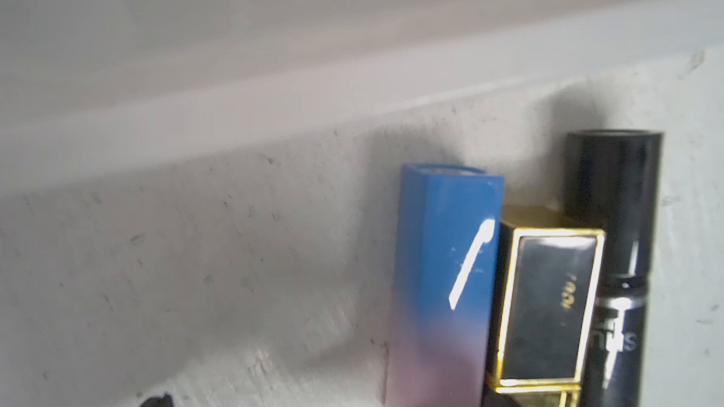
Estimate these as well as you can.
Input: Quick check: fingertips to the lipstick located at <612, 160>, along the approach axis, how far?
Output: 3 centimeters
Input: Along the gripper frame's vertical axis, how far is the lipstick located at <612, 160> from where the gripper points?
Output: 4 centimeters up
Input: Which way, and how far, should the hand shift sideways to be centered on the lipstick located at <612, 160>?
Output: 8 centimeters to the right
